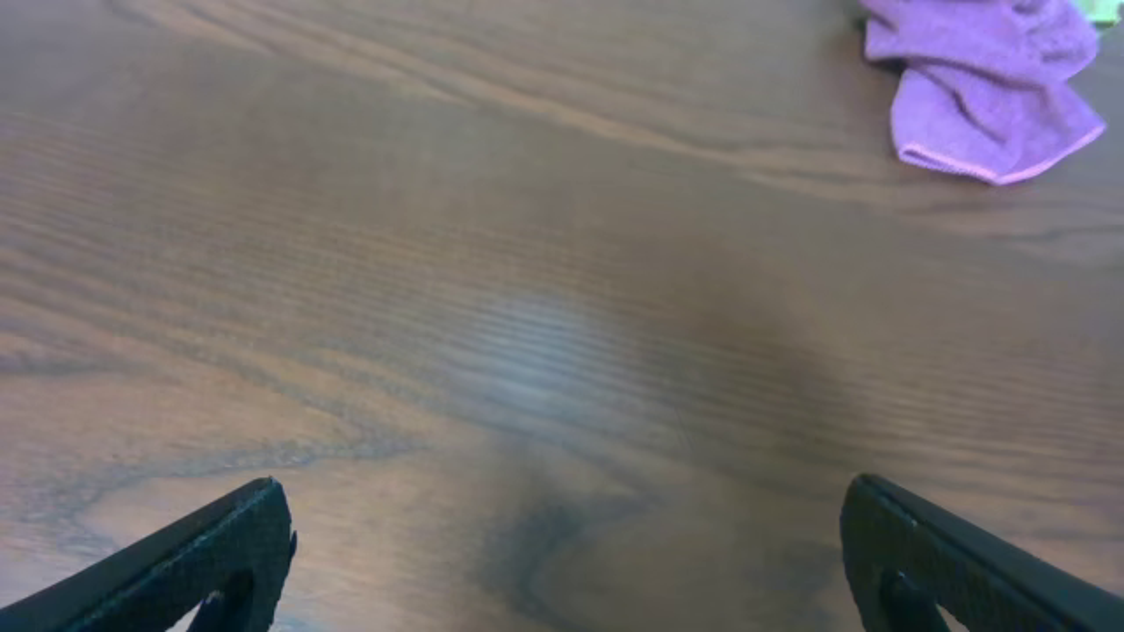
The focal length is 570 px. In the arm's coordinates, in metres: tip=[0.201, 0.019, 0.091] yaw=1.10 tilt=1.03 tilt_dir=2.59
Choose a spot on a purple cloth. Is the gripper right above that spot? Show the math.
Purple cloth: pixel (989, 114)
Going straight down, the gripper lands at: (511, 602)
Error right in the image: about 0.266 m
Error up in the image: about 0.259 m
Image right, in the arm's axes = (cos(yaw), sin(yaw)) = (cos(1.10), sin(1.10)) = (0.454, 0.891)
Image up, in the arm's axes = (-sin(yaw), cos(yaw)) = (-0.891, 0.454)
Move = error right * image right + error up * image up = 0.266 * (0.454, 0.891) + 0.259 * (-0.891, 0.454) = (-0.110, 0.355) m
New position = tip + move = (0.201, 0.019) + (-0.110, 0.355) = (0.091, 0.374) m
Distance to move = sqrt((-0.110)^2 + 0.355^2) = 0.372 m
Lined up (within 0.02 m)? 0.372 >= 0.02, so no
